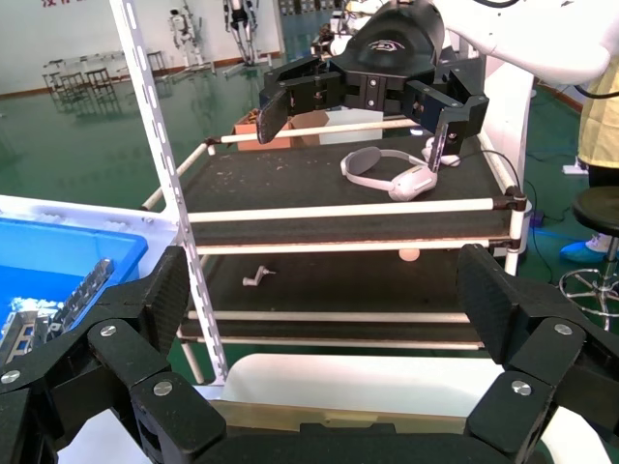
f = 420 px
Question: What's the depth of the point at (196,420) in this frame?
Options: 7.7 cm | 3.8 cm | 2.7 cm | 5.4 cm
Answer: 7.7 cm

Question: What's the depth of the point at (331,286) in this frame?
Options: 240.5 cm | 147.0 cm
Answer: 147.0 cm

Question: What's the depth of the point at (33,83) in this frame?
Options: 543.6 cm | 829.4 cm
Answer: 543.6 cm

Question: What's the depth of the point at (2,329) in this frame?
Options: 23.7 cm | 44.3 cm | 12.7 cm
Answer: 44.3 cm

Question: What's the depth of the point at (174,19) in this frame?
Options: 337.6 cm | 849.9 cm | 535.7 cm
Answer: 535.7 cm

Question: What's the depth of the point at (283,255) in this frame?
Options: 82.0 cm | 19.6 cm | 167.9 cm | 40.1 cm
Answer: 167.9 cm

